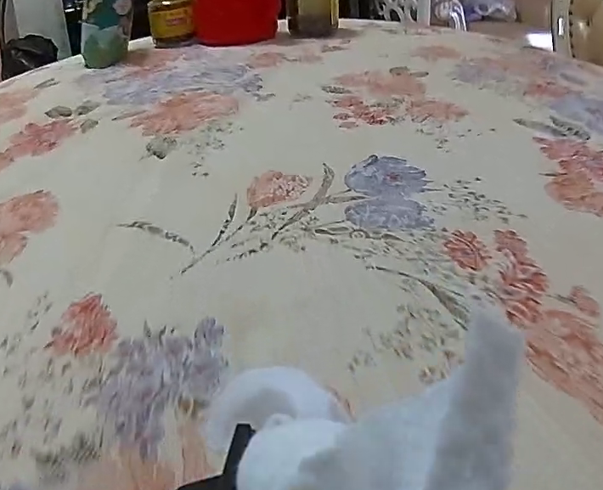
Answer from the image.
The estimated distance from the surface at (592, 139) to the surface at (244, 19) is 0.58 meters.
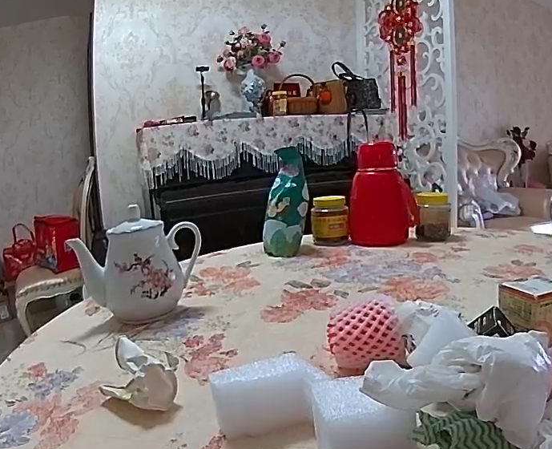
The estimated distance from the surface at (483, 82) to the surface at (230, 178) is 2.43 meters.
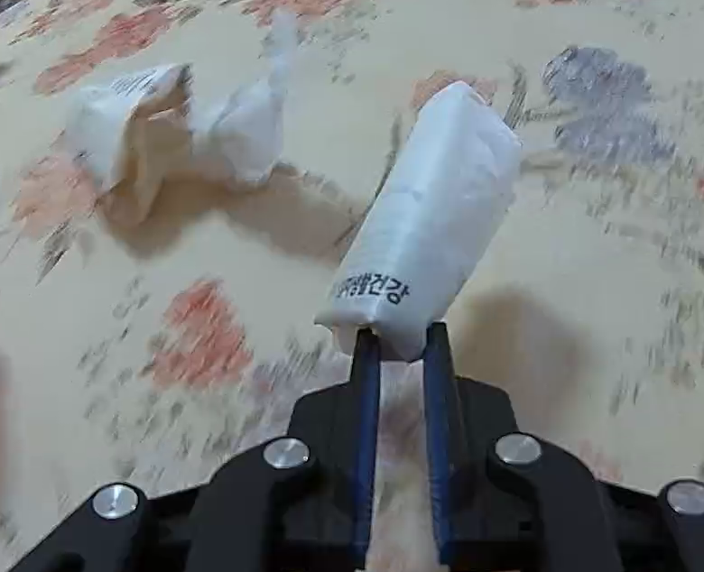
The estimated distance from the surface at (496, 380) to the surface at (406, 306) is 0.06 meters.
